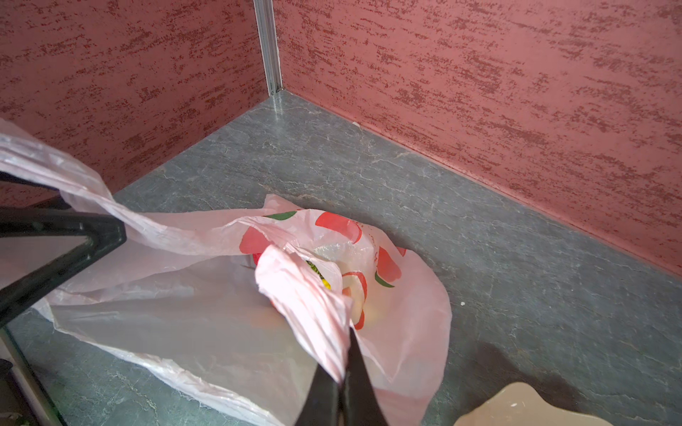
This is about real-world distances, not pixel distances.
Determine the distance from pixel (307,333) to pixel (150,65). 63.2 centimeters
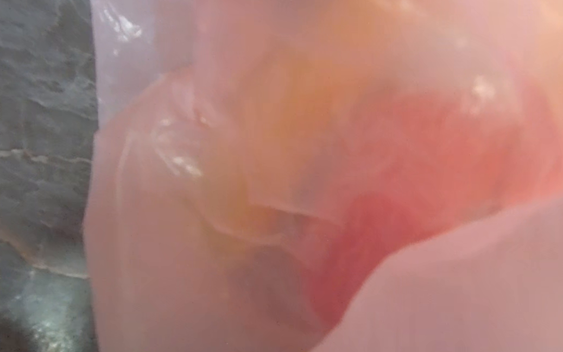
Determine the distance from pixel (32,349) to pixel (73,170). 4.9 centimeters
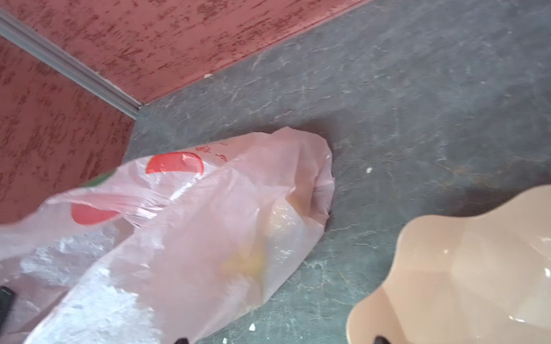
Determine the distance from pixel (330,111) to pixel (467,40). 18.1 centimeters
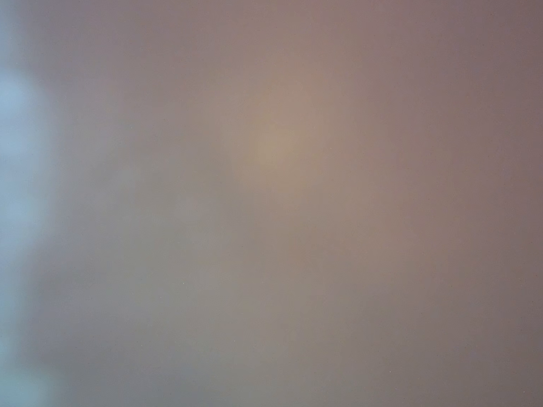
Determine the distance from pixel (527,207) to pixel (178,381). 15.7 centimeters
